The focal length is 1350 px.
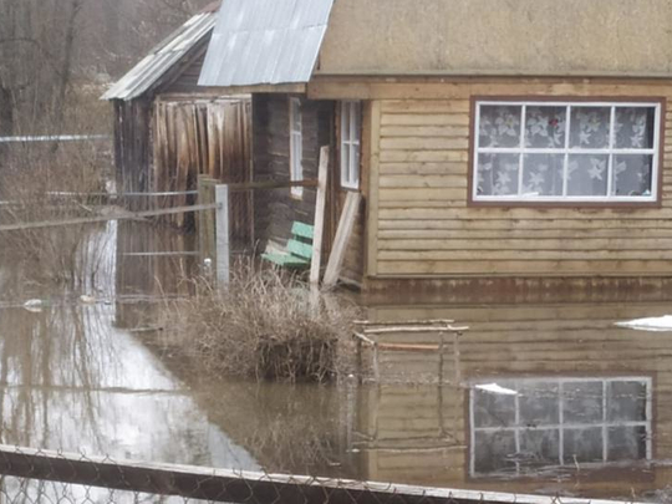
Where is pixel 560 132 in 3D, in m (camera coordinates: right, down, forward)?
(2.83, -1.50, 17.02)

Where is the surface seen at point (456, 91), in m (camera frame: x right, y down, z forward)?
(1.47, -1.97, 16.57)

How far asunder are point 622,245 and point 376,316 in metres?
3.69

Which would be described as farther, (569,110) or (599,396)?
(569,110)

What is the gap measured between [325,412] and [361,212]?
260 inches

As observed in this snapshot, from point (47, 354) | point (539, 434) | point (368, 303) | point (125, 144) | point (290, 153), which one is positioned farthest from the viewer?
point (125, 144)

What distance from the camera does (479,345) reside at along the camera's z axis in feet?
45.1

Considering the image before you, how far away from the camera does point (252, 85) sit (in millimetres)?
17808

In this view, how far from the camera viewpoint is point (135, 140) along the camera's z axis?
2834 centimetres

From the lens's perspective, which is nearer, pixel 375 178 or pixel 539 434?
pixel 539 434

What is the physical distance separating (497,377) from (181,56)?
52.0ft

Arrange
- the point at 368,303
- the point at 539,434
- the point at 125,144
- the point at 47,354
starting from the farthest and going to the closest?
the point at 125,144 → the point at 368,303 → the point at 47,354 → the point at 539,434

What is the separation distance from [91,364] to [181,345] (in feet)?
3.06

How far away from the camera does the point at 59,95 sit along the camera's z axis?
36132 millimetres

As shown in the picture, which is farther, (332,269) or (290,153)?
(290,153)

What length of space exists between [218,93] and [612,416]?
16.0 m

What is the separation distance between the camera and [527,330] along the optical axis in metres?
14.8

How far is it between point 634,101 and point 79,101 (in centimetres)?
2321

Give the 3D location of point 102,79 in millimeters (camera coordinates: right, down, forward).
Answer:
(-9476, -7026, 55058)

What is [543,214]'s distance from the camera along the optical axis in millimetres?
16930

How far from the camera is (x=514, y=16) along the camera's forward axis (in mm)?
16746

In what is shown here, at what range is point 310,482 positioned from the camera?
177 inches

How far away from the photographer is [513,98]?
16.7 metres
